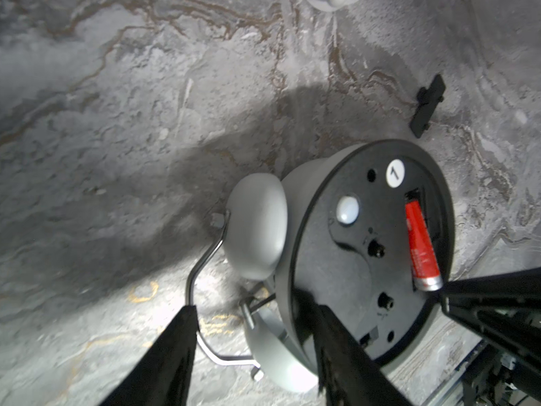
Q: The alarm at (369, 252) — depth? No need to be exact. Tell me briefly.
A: Measured from the camera, the alarm at (369, 252) is 11 cm away.
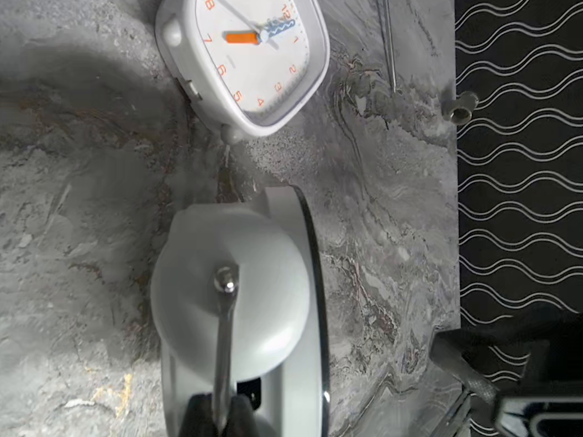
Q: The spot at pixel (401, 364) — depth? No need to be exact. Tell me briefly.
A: Measured from the camera, the spot at pixel (401, 364) is 47 cm away.
